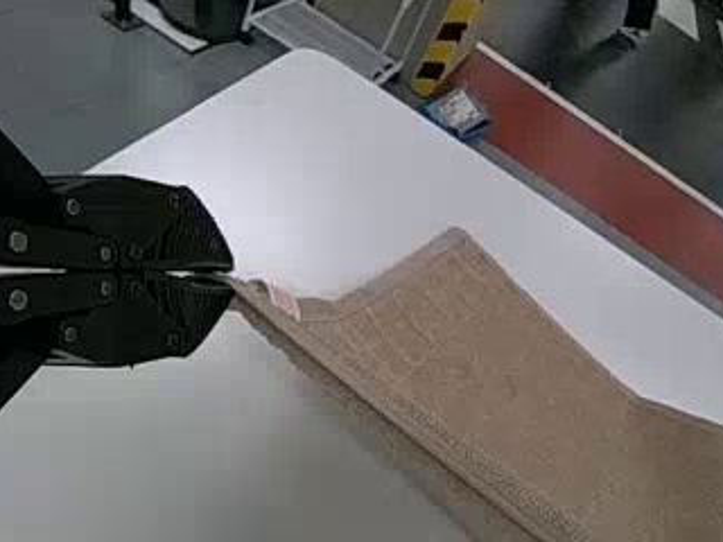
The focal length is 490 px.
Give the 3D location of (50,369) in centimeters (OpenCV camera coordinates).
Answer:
(-16.8, 5.3, 27.1)

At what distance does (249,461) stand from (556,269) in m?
0.34

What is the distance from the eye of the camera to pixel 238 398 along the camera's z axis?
0.29 meters

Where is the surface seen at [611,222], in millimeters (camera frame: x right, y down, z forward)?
(1158, -225, 2205)

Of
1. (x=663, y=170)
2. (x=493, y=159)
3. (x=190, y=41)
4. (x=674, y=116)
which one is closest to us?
(x=190, y=41)

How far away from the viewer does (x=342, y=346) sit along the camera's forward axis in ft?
1.10

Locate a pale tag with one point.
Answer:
[283,301]

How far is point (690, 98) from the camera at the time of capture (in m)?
3.78

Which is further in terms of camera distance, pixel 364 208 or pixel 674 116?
pixel 674 116

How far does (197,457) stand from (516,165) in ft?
7.03

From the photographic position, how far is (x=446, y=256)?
0.42 metres

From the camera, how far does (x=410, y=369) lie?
340 mm

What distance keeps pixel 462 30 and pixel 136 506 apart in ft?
6.92

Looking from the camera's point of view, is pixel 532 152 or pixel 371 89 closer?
pixel 371 89

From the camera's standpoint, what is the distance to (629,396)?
1.312ft

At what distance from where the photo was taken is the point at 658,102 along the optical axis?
11.232 ft

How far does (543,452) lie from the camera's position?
1.115 ft

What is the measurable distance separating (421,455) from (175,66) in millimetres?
1779
